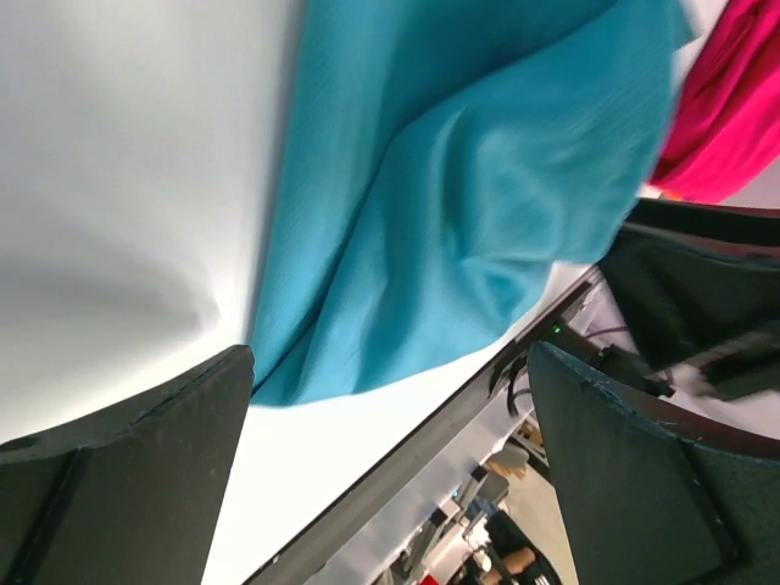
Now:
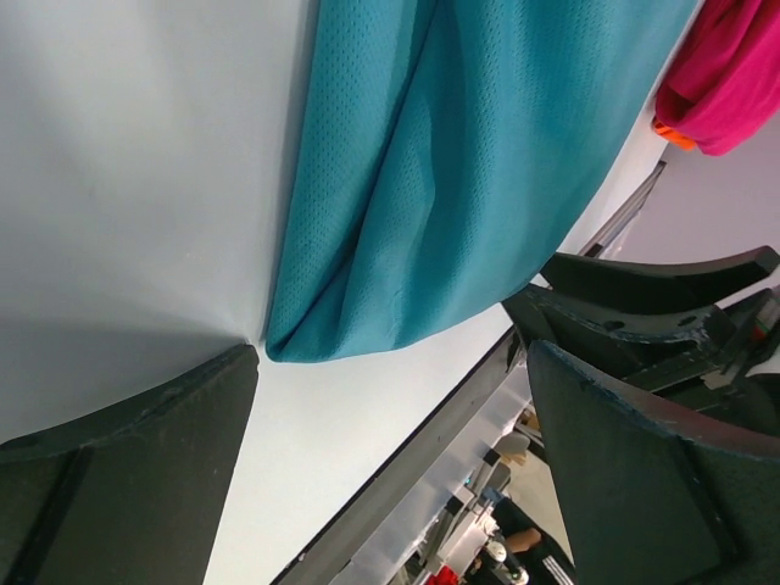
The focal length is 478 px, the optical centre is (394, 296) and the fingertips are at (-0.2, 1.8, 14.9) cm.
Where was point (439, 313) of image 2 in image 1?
[389, 370]
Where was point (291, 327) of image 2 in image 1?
[262, 377]
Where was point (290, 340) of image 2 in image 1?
[261, 388]
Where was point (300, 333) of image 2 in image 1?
[269, 383]
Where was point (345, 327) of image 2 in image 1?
[305, 381]
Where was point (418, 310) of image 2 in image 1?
[373, 367]
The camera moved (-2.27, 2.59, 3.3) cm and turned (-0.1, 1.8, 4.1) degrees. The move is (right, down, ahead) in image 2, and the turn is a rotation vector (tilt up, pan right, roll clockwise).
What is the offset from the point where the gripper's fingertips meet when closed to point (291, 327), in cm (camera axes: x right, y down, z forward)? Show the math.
Same point in image 1: (262, 377)
Lens distortion: small
With the camera's turn undone = (262, 377) rotated by (0.1, -1.8, -4.1) degrees = (252, 387)
Shift in y = 387 - 327 = 60 px
Pixels from centre = 387 - 296 = 91 px
Depth = (focal length * move down - pixels from centre * move ahead) / shift = (478 * 2.59 - 91 * 3.3) / 60 = (1238.02 - 300.3) / 60 = 937.72 / 60 = 15.6 cm
Right of the camera = (x - centre x) * depth / focal length = (291 - 394) * 15.6 / 478 = -3.4 cm
Down from the camera = (y - centre y) * depth / focal length = (327 - 296) * 15.6 / 478 = 1.0 cm
Offset = (right, down, depth) - fingertips = (-3.4, 1.0, 15.6) - (-0.2, 1.8, 14.9) = (-3.2, -0.8, 0.7) cm
Between the fingers? maybe
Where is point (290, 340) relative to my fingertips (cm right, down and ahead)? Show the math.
Same point in image 1: (261, 388)
Lens distortion: small
With the camera's turn undone = (261, 388) rotated by (0.1, -1.8, -4.1) degrees = (252, 398)
Shift in y = 398 - 340 = 58 px
Pixels from centre = 398 - 296 = 102 px
Depth = (focal length * move down - pixels from centre * move ahead) / shift = (478 * 2.59 - 102 * 3.3) / 58 = (1238.02 - 336.6) / 58 = 901.42 / 58 = 15.5 cm
Right of the camera = (x - centre x) * depth / focal length = (290 - 394) * 15.5 / 478 = -3.4 cm
Down from the camera = (y - centre y) * depth / focal length = (340 - 296) * 15.5 / 478 = 1.4 cm
Offset = (right, down, depth) - fingertips = (-3.4, 1.4, 15.5) - (-0.2, 1.8, 14.9) = (-3.2, -0.4, 0.6) cm
Between the fingers? maybe
